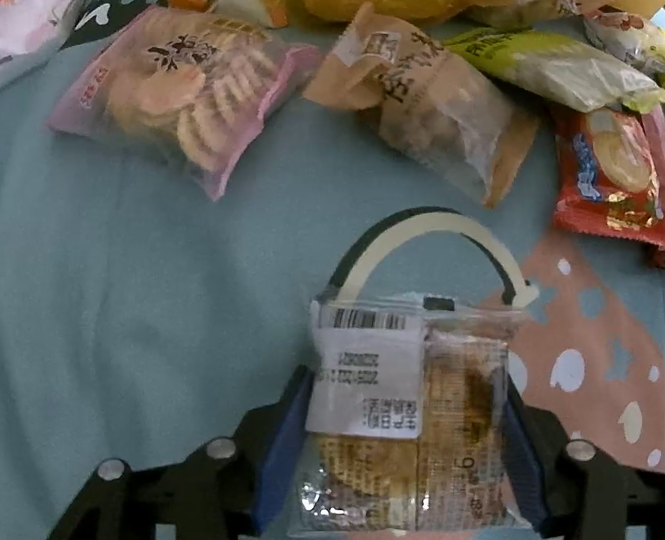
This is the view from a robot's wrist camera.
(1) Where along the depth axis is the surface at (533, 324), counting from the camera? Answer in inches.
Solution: 5.0 inches.
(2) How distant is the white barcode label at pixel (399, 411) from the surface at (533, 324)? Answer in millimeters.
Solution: 64 millimeters.
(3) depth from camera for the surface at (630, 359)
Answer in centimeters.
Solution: 12.2 centimeters.
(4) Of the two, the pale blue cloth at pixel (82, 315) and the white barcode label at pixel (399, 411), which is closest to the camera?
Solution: The white barcode label.
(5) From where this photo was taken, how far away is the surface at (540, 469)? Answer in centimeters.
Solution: 6.5 centimeters.
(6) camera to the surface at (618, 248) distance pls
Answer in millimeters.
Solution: 135 millimeters.
